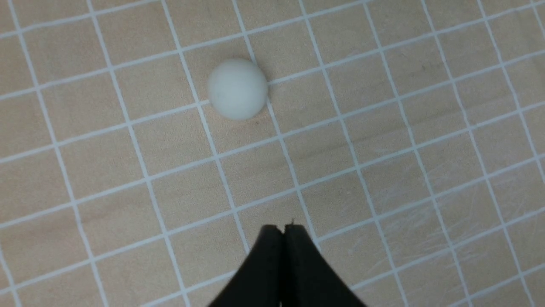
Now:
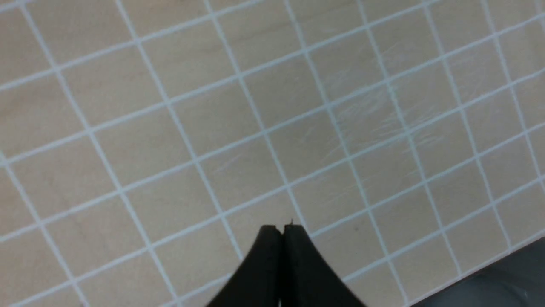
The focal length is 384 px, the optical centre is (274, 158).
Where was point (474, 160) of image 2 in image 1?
[518, 278]
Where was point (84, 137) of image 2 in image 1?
[161, 240]
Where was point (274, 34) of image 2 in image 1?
[330, 153]
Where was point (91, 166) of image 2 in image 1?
[163, 265]
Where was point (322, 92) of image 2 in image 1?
[371, 206]
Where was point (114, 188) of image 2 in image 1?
[178, 289]
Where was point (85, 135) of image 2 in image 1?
[161, 238]
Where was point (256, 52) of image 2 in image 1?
[314, 169]
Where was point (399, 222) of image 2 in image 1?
out of view
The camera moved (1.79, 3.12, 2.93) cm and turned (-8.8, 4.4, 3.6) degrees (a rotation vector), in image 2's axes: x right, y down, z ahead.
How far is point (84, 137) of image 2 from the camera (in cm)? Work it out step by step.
Same point in image 1: (161, 240)
Lens distortion: small
Without the rotation = (161, 240) rotated by (8.8, -4.4, -3.6) degrees = (135, 189)
Parallax in y = 189 - 137 = 52 px
Pixels from centre = 189 - 158 = 31 px
Depth = (focal length × move down - pixels from centre × move ahead) / parallax = (384 × 3.12 - 31 × 2.93) / 52 = (1198.08 - 90.83) / 52 = 1107.25 / 52 = 21.3 cm
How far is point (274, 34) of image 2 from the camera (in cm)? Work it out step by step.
Same point in image 1: (330, 153)
Lens distortion: small
Without the rotation = (330, 153) rotated by (8.8, -4.4, -3.6) degrees = (298, 91)
Parallax in y = 91 - 34 = 57 px
Pixels from centre = 91 - 158 = -67 px
Depth = (focal length × move down - pixels from centre × move ahead) / parallax = (384 × 3.12 - (-67) × 2.93) / 57 = (1198.08 - (-196.31)) / 57 = 1394.39 / 57 = 24.5 cm
